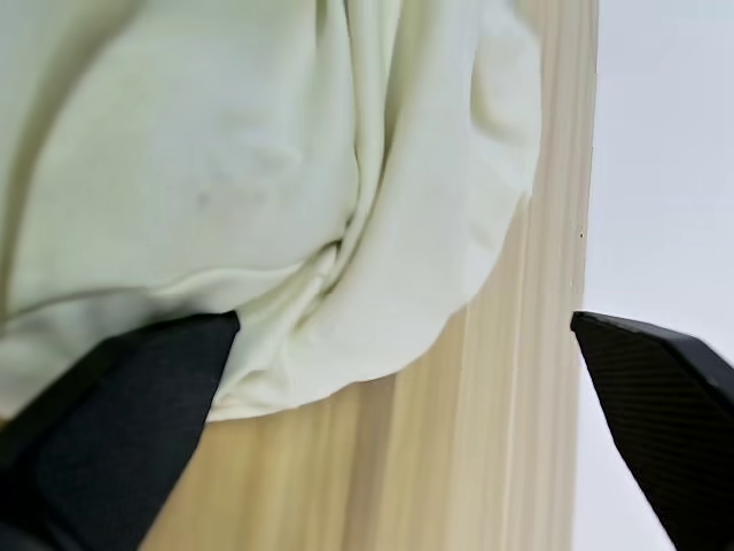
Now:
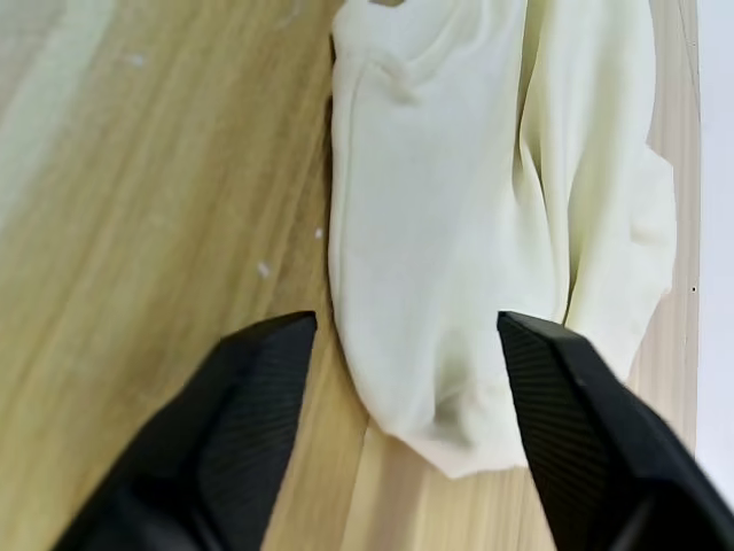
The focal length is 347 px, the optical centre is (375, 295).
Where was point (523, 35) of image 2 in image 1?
out of view
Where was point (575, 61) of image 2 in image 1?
out of view
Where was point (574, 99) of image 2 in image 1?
out of view
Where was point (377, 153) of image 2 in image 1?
out of view
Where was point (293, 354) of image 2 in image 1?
on the gripper
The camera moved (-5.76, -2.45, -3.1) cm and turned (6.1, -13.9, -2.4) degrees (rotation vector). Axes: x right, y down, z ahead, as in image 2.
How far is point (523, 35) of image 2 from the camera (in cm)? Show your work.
Same point in image 1: out of view, so can't triangulate
Depth ≈ 17.1 cm
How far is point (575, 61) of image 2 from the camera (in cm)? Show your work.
Same point in image 1: out of view, so can't triangulate
Depth ≈ 18.5 cm
